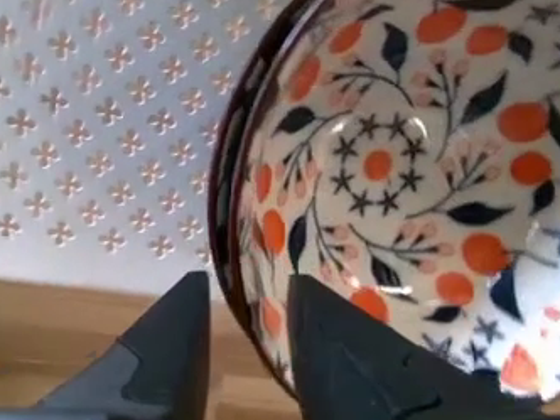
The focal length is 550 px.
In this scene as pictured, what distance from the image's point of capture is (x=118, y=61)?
153mm

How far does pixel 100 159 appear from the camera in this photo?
160 millimetres

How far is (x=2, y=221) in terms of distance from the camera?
15.6cm

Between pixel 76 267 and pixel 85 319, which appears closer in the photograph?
pixel 76 267

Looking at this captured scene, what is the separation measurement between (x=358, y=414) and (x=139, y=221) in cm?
11.5

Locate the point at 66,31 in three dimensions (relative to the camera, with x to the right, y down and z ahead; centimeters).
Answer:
(-5.9, -5.0, 14.5)

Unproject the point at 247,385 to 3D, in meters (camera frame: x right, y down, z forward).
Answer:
(-0.025, 0.127, 0.398)

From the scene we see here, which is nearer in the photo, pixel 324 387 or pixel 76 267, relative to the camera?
pixel 324 387

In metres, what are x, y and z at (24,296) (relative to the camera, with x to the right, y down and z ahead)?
(-0.158, 0.053, 0.321)

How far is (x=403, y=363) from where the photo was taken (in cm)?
7.2

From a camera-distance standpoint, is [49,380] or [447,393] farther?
[49,380]

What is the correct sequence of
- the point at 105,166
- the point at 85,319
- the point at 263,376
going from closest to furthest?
1. the point at 105,166
2. the point at 85,319
3. the point at 263,376

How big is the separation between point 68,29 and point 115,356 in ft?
0.365

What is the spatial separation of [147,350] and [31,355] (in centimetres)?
31.0

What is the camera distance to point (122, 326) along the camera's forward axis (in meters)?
0.349

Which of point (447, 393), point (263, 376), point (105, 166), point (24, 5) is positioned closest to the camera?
point (447, 393)

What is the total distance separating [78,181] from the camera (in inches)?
6.29

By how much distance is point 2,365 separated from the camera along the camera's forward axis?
12.98 inches

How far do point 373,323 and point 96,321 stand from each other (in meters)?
0.295

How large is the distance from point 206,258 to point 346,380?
11.3 centimetres

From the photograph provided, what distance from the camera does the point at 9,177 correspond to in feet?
0.500

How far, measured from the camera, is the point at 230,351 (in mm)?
383
